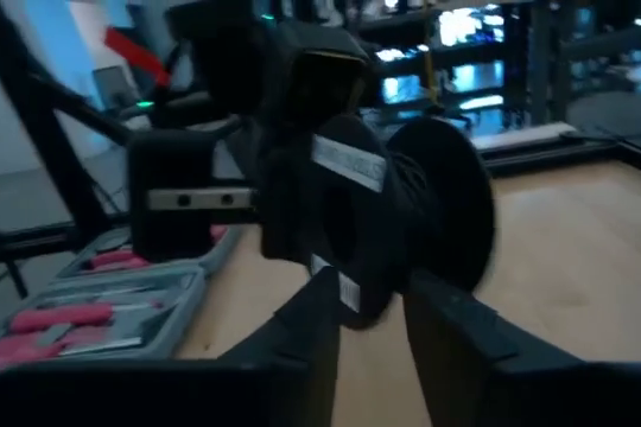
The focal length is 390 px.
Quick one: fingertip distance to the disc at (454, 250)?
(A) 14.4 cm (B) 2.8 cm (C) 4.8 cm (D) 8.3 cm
B
